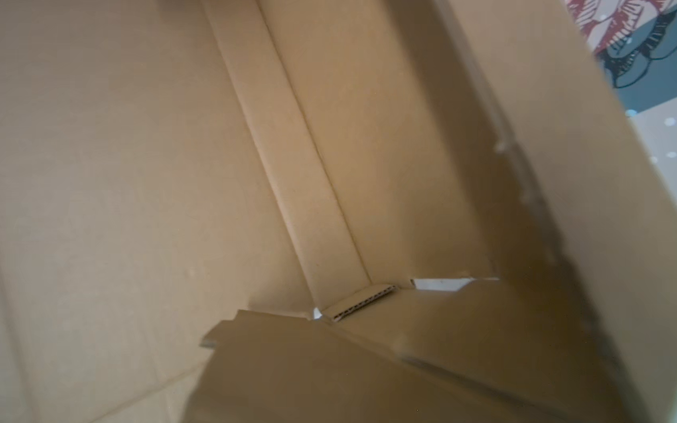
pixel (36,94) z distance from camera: 16.4 cm
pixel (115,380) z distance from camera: 14.1 cm
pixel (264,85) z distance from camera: 21.4 cm
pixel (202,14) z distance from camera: 20.9 cm
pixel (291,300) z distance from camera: 18.2 cm
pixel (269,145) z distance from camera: 20.6 cm
